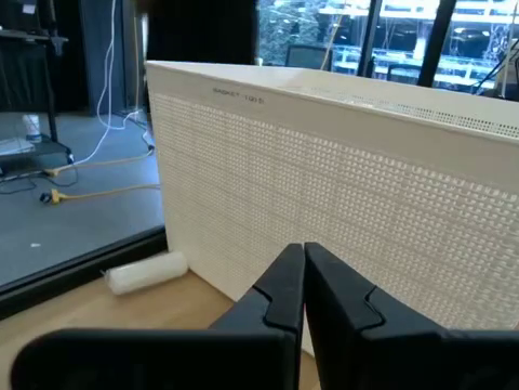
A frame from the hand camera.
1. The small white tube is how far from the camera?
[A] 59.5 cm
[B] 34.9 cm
[B] 34.9 cm
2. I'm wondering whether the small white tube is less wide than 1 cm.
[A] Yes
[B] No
[B] No
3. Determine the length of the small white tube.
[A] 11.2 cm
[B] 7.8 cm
[B] 7.8 cm
